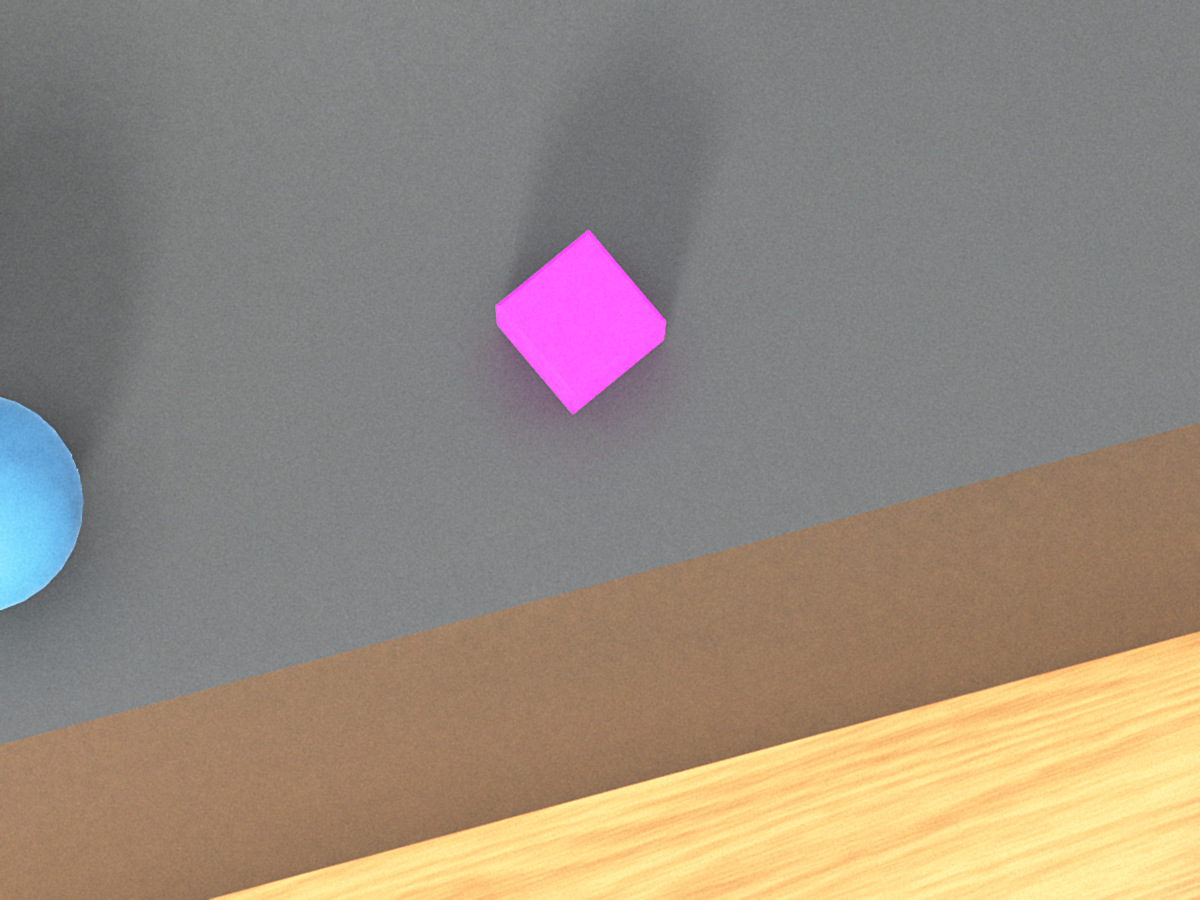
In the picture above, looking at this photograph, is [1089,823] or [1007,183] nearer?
[1007,183]

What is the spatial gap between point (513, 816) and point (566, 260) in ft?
1.748

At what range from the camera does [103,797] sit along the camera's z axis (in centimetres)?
108.4

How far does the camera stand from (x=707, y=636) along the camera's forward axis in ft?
3.588

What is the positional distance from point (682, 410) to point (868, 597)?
6.53 inches

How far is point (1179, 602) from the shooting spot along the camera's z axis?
1338 mm

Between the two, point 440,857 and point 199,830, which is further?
point 440,857

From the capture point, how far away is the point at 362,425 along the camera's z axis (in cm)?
94.8

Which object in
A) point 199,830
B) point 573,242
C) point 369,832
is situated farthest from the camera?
point 369,832

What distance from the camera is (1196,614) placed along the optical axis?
139.3 cm

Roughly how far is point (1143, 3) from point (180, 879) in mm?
484

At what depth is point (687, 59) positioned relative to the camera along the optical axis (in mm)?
959

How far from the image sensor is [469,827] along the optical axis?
1441 millimetres

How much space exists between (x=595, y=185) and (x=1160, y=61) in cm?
10.9

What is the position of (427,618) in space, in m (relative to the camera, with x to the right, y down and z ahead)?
(-0.032, 0.031, 0.943)

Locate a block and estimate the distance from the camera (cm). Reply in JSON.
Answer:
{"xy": [580, 321], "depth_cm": 92.9}

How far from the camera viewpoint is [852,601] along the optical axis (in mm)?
1104

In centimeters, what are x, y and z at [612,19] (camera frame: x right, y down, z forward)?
(0.2, -8.1, 96.0)
